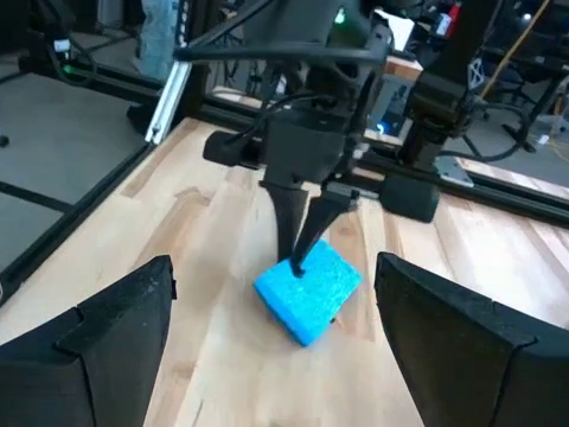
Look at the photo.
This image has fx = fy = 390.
Input: The blue sponge right of the gripper?
A. No
B. Yes
Output: B. Yes
Input: State the up/down offset of the blue sponge from the gripper's pointing line in the gripper's frame.
A. up: 11.5 cm
B. down: 11.5 cm
Output: B. down: 11.5 cm
Input: Distance from the jaw tips to the blue sponge along the approach axis?
A. 34.1 cm
B. 16.9 cm
Output: B. 16.9 cm
